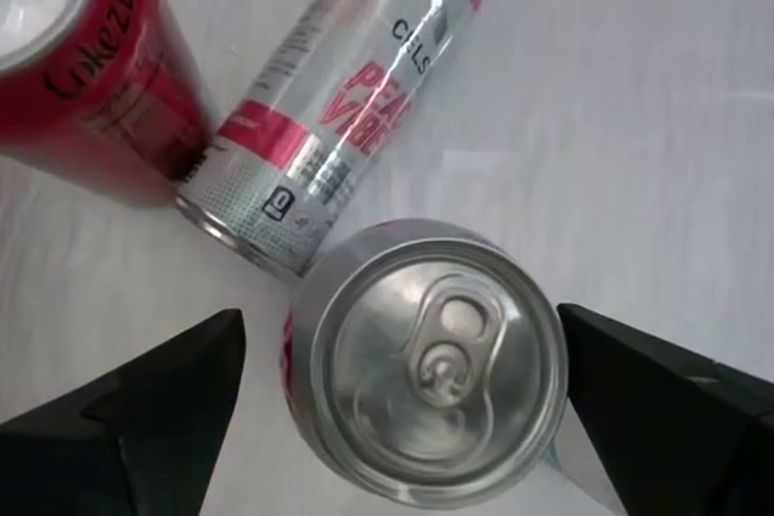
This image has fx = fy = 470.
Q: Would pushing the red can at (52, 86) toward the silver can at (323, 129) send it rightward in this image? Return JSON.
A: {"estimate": "yes"}
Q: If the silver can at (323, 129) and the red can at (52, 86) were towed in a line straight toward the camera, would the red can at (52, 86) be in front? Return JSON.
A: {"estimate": "yes"}
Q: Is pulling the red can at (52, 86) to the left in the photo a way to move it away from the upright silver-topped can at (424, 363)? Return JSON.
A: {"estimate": "yes"}
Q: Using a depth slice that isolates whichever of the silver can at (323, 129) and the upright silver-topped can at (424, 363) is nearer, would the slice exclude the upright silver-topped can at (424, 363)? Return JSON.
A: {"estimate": "no"}
